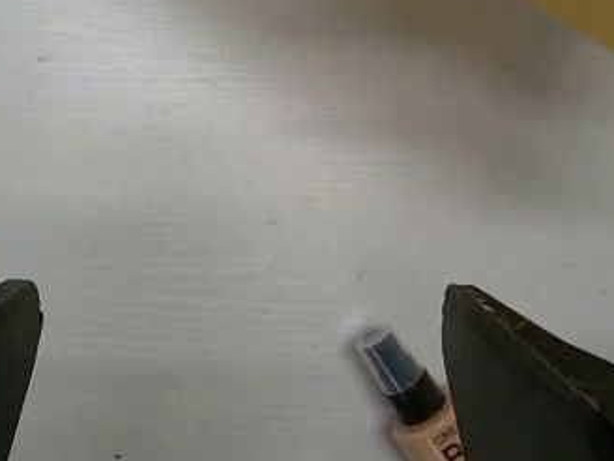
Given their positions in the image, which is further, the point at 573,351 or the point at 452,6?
the point at 452,6

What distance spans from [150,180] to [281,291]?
78mm

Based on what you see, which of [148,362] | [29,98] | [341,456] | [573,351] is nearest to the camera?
[573,351]

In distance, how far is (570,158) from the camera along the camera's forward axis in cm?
36.4

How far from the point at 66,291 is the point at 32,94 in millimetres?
87

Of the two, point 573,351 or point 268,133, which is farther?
point 268,133

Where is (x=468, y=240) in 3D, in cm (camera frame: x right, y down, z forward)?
(7.7, 0.5, 35.7)

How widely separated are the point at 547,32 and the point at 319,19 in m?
0.112

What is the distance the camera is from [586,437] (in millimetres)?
84

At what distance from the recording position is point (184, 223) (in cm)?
32.8

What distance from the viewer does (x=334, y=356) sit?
0.348 m

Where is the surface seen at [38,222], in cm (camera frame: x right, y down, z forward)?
(-11.8, -0.4, 31.5)

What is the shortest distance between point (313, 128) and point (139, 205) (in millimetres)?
86

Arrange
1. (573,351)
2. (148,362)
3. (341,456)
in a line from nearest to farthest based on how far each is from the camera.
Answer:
1. (573,351)
2. (148,362)
3. (341,456)

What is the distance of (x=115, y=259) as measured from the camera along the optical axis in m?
0.323

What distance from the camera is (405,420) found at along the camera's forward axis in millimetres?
335

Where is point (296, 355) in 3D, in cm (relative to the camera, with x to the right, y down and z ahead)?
(-0.5, 5.8, 34.4)

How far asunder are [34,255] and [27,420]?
0.243ft

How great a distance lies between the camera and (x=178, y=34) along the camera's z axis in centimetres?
32.0

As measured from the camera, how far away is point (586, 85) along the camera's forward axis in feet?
1.188

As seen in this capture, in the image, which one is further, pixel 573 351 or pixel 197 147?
pixel 197 147

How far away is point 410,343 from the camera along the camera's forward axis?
0.355 metres

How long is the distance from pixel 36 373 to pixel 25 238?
6.0cm
